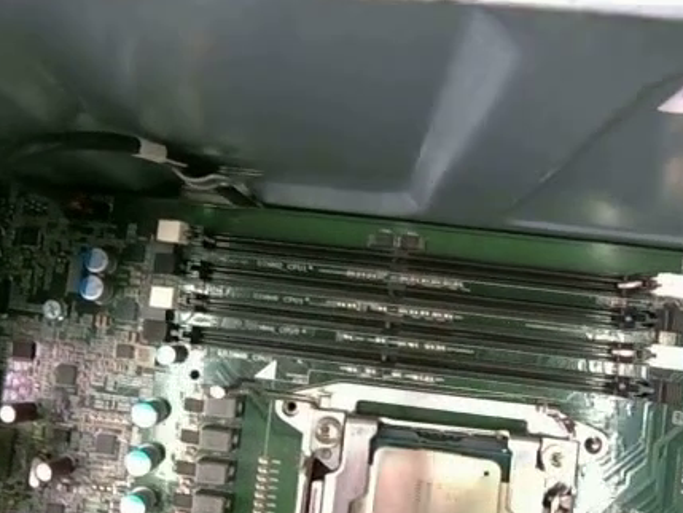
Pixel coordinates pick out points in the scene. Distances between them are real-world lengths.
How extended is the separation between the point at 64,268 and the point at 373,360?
0.106 meters

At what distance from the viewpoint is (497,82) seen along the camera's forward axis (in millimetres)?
102

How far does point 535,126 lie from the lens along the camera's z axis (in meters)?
0.117

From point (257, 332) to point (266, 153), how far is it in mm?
63

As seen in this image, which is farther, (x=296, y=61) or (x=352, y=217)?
(x=352, y=217)

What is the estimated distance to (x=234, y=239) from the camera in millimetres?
203

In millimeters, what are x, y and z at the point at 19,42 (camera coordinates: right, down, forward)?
(-57, -38, 110)

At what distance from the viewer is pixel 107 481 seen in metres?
0.196

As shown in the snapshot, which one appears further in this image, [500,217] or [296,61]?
[500,217]

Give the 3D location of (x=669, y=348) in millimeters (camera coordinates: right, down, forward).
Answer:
(92, 26, 182)

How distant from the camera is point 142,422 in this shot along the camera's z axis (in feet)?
0.625

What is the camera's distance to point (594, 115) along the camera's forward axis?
0.109 m

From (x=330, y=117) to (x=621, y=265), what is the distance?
4.58 inches

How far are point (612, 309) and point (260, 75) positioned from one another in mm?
137

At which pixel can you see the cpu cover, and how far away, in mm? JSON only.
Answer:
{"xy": [336, 478], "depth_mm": 188}

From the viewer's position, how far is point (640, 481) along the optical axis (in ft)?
0.637

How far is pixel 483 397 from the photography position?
0.196 metres

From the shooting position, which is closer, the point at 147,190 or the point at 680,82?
the point at 680,82
